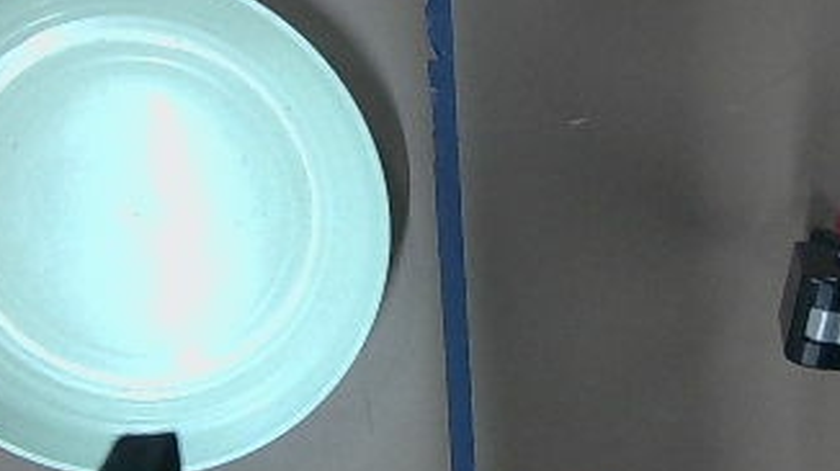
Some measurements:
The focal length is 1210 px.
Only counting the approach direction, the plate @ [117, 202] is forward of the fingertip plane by 0.294 m.
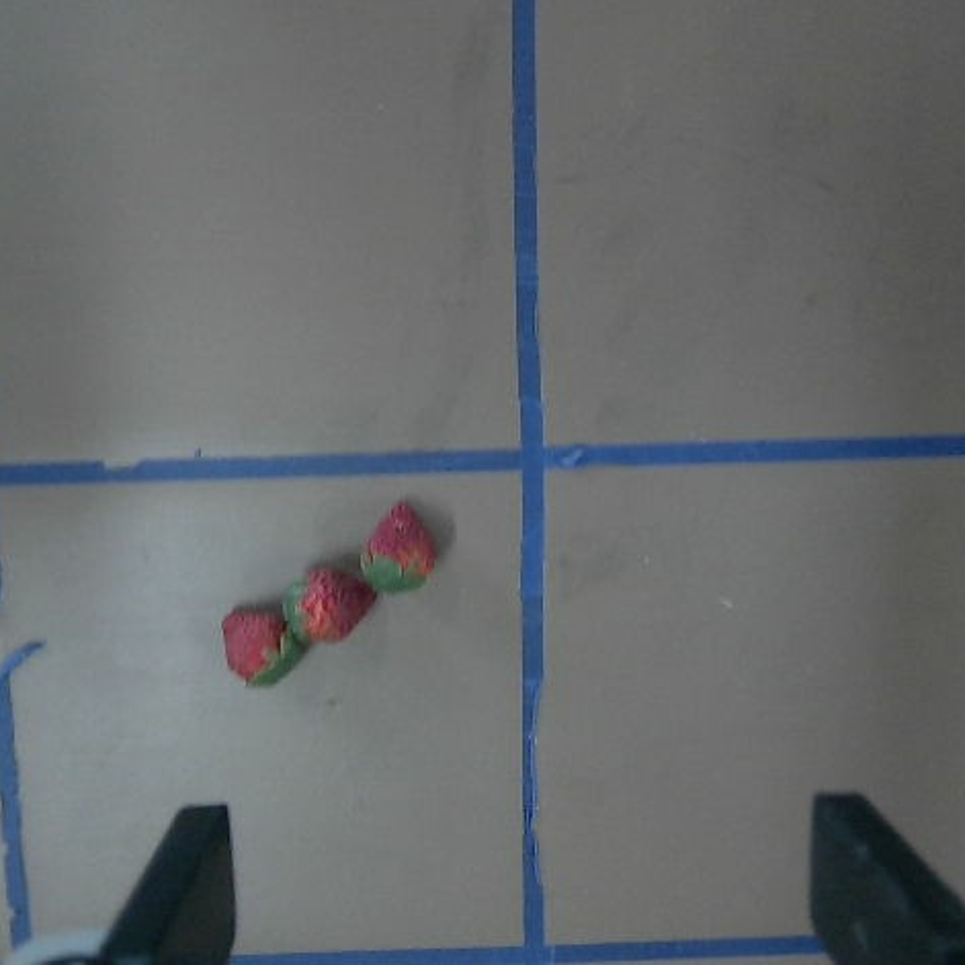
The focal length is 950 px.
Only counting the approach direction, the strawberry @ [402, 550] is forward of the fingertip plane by 0.248 m.
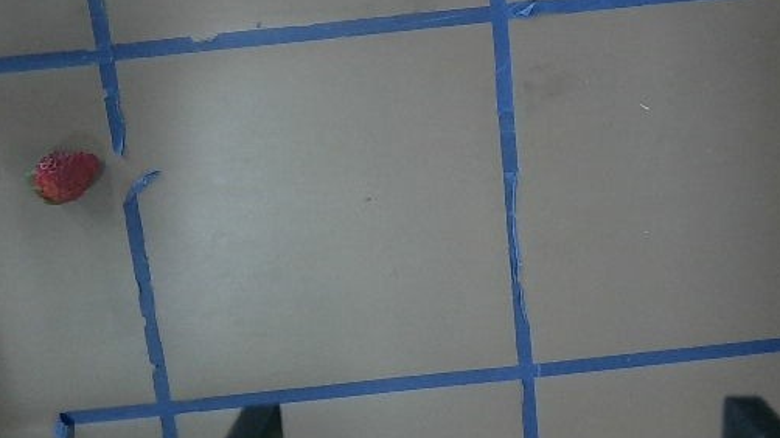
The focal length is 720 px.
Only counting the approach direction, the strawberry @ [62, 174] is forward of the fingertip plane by 0.274 m.
